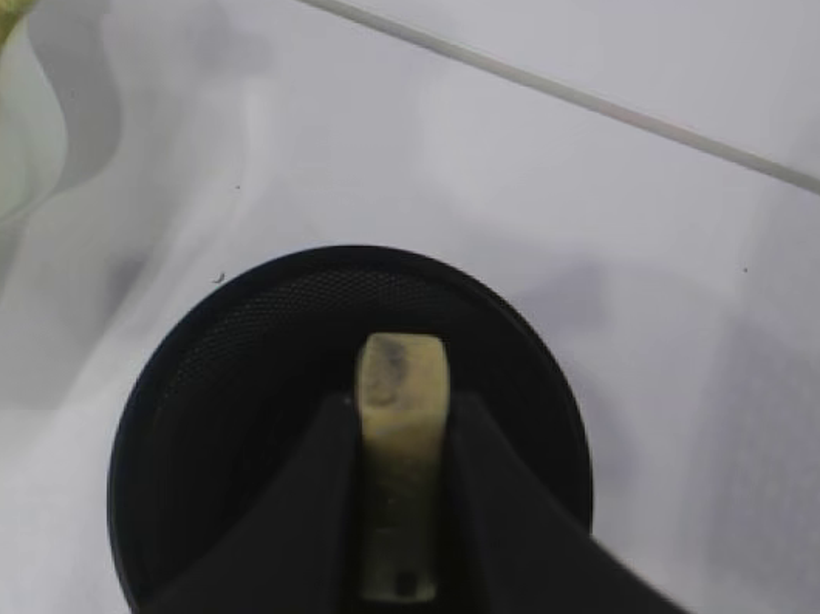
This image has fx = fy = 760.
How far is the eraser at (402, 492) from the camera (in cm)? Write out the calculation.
Physical size ≈ 3.8 cm
Opposite edges: (402, 334), (402, 603)
Apparent size = 603 - 334 = 269 px
Depth = focal length × physical size / apparent size = 760 × 3.8 / 269 = 10.7 cm
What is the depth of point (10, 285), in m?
0.248
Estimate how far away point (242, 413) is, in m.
0.147
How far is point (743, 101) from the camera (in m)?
0.275
